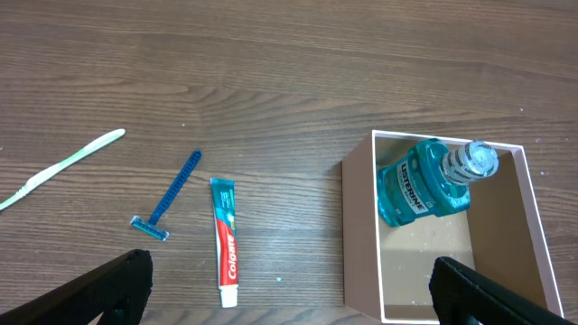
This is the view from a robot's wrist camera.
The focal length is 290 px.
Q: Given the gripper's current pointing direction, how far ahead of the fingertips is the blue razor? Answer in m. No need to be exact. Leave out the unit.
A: 0.20
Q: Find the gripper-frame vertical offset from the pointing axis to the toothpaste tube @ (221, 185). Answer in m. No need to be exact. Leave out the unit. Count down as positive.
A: 0.11
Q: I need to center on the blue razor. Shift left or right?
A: left
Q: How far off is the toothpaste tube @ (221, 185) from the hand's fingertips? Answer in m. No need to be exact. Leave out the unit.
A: 0.27
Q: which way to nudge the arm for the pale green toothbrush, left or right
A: left
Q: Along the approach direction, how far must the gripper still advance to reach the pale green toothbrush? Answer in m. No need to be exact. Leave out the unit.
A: 0.27
